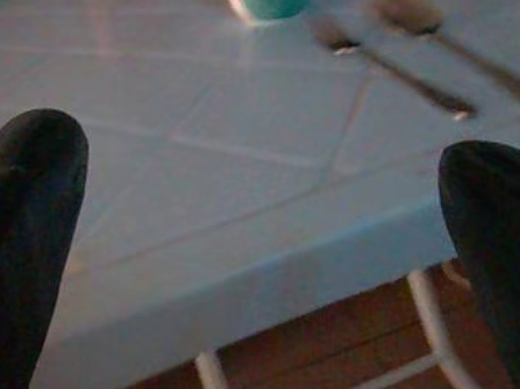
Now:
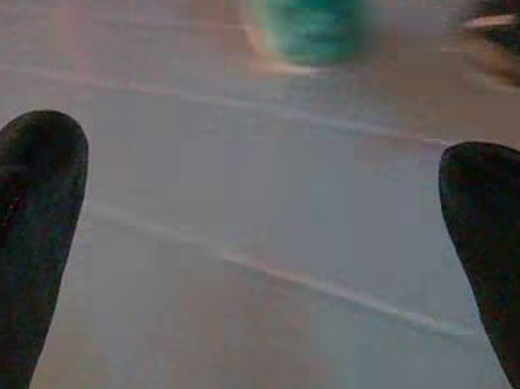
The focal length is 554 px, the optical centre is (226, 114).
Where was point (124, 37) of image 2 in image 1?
[138, 22]
